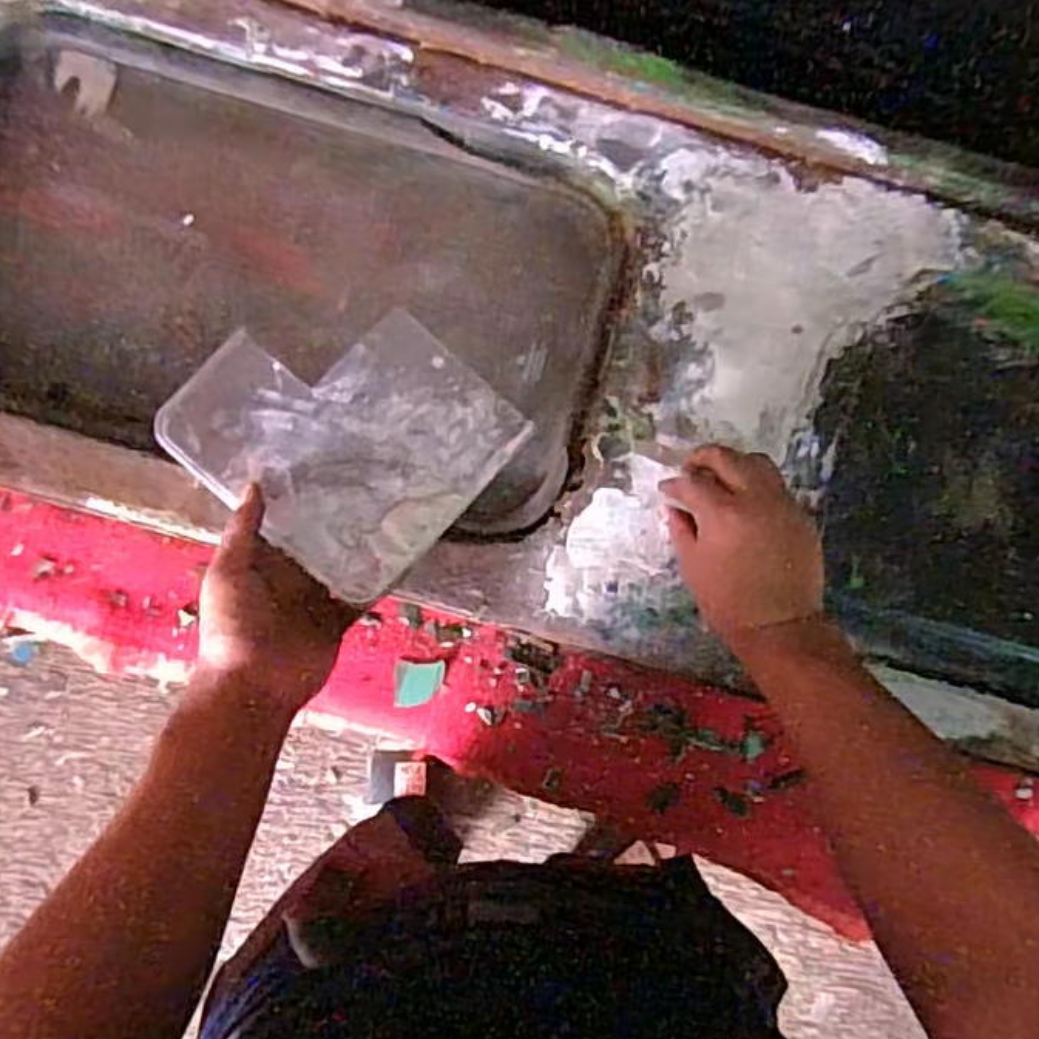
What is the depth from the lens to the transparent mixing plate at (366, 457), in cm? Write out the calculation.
Opposite edges: (232, 333), (449, 528)
Real span across the view ≈ 17.2 cm
Span in the image = √((449 − 232)² + (528 − 333)²) = 292 px
Focal length ≈ 910 px
Depth = focal length × real span ÷ span in the image = 910 × 17.2 ÷ 292 = 53.6 cm
